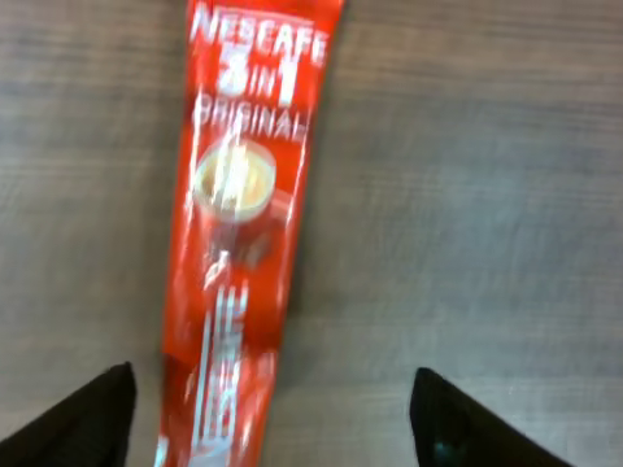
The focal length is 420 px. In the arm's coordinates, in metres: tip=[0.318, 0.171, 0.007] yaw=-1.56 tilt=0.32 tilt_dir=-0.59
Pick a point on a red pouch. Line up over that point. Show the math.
Red pouch: pixel (260, 39)
Going straight down, the gripper lands at: (265, 366)
Gap right in the image ≈ 0.000 m
Gap up in the image ≈ 0.077 m
Image right, in the arm's axes = (cos(yaw), sin(yaw)) = (cos(-1.56), sin(-1.56)) = (0.011, -1.000)
Image up, in the arm's axes = (-sin(yaw), cos(yaw)) = (1.000, 0.011)
Move = gap right × image right + gap up × image up = 0.000 × (0.011, -1.000) + 0.077 × (1.000, 0.011) = (0.077, 0.001) m
Target = tip + move = (0.318, 0.171) + (0.077, 0.001) = (0.395, 0.172) m
Distance to move = √(0.077² + 0.001²) = 0.077 m
Already lined up (within 0.02 m)? 0.077 ≥ 0.02, so no
